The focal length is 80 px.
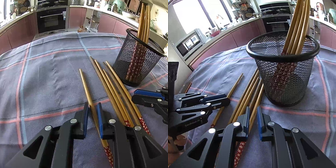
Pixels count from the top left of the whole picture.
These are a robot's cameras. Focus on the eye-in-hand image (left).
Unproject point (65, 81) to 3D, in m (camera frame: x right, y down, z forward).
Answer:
(-0.035, -0.005, 0.151)

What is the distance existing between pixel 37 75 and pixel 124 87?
177 mm

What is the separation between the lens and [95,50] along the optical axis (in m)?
0.221

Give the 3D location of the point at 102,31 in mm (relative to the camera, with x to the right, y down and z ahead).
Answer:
(261, -799, 1077)

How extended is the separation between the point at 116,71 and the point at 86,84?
0.073 metres

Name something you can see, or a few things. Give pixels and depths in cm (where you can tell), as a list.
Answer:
- black mesh cup (136, 64)
- oven (51, 19): 151.9 cm
- grey-blue checked cloth (44, 77): 15.0 cm

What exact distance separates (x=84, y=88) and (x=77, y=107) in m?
0.035

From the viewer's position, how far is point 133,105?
0.412 ft

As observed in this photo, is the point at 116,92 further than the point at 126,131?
Yes

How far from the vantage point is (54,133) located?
67mm

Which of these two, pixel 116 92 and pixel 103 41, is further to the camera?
pixel 103 41

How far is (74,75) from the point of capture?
162 mm

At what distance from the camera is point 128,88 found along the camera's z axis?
15.4cm

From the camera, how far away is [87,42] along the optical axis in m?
0.238

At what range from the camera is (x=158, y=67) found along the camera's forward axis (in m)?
0.219

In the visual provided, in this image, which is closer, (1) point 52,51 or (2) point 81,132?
(2) point 81,132

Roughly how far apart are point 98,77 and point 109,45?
0.497 feet

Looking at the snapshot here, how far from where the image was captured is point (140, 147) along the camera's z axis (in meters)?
0.038
